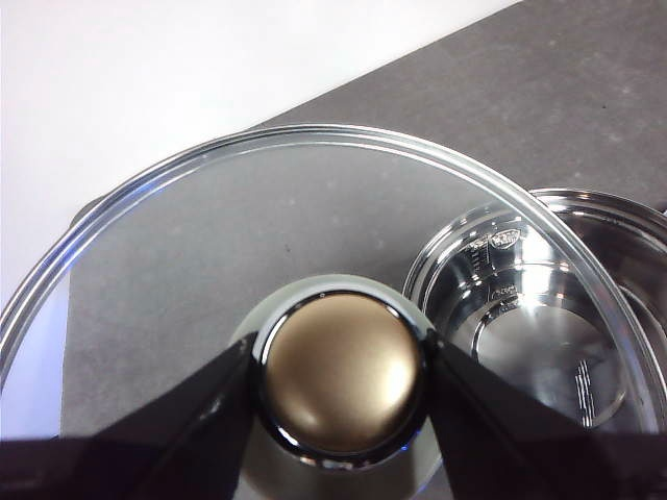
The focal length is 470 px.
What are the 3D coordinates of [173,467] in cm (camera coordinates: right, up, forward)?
(-2.7, -3.5, 7.6)

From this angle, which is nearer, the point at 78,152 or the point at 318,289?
the point at 318,289

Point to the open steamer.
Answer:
[584,302]

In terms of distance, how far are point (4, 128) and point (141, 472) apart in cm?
80.1

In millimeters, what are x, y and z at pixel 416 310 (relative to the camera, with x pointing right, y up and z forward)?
(19, -16, 122)

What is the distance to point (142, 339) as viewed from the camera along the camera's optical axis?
64.1 centimetres

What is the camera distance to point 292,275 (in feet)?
2.063

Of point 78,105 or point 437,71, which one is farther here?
point 437,71

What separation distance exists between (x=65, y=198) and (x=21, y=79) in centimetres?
21.6

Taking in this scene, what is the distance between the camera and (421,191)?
2.112ft

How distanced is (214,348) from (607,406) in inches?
17.05

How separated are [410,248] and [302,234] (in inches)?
6.17

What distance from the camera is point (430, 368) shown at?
0.115m

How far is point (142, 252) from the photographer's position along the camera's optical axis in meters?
0.740

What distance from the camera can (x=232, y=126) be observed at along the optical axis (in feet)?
2.641

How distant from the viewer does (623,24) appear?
2.339ft

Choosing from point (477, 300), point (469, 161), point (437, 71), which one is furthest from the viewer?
point (437, 71)

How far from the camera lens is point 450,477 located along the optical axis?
105 millimetres

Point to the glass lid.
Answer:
[210, 240]
